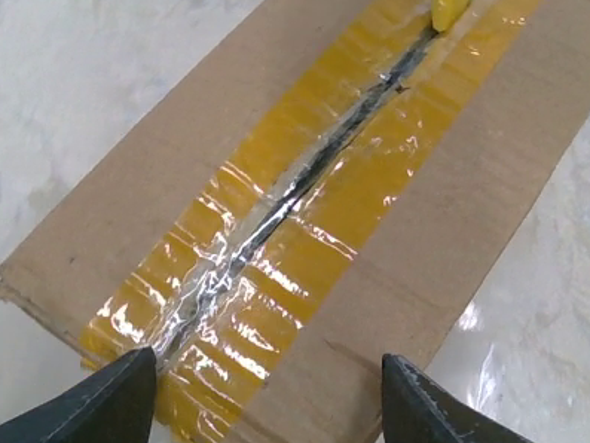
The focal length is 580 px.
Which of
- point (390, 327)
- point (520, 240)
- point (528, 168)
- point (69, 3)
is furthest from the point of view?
point (69, 3)

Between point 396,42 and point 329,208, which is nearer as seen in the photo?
point 329,208

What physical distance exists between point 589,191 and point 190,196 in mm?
256

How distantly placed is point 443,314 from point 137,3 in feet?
1.164

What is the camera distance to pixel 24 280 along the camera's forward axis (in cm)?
16.0

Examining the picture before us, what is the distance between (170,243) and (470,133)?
0.322 ft

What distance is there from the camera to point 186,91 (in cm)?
19.2

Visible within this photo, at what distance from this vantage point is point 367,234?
0.167m

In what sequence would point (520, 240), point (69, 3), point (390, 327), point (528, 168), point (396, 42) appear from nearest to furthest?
1. point (390, 327)
2. point (528, 168)
3. point (396, 42)
4. point (520, 240)
5. point (69, 3)

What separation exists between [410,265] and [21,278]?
0.359ft

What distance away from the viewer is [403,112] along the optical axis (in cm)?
18.6

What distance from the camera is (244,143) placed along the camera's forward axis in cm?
18.2

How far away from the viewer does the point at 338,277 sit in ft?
0.529

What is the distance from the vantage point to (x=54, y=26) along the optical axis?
0.414 meters

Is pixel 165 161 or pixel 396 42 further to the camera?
pixel 396 42

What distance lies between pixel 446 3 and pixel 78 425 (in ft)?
0.547

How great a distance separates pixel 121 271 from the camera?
0.161 m

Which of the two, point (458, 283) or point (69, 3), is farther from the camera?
point (69, 3)

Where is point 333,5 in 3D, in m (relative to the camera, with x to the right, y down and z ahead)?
(0.014, -0.075, 0.210)

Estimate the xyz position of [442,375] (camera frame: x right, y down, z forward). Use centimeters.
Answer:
(7.3, 7.6, 28.1)

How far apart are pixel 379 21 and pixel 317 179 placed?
0.067 metres

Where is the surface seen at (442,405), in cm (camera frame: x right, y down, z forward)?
(2.7, 3.4, 10.5)

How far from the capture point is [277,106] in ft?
0.618
